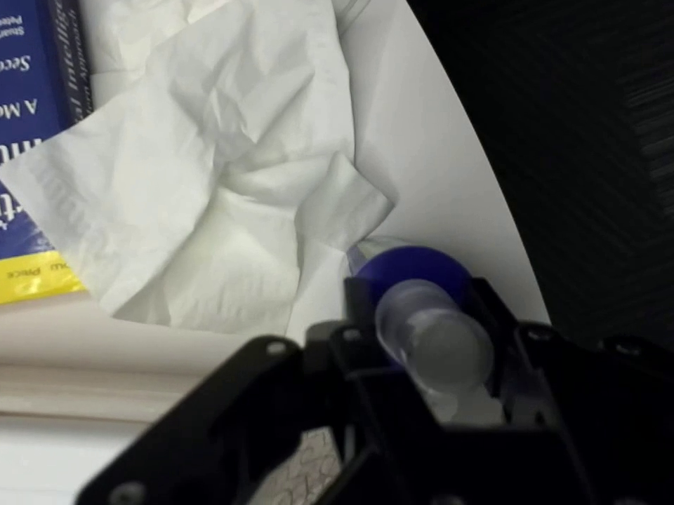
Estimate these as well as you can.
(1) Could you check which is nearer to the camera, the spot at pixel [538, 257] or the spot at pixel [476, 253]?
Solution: The spot at pixel [476, 253]
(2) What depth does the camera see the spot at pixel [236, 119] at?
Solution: About 283 millimetres
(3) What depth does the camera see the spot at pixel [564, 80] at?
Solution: About 1087 millimetres
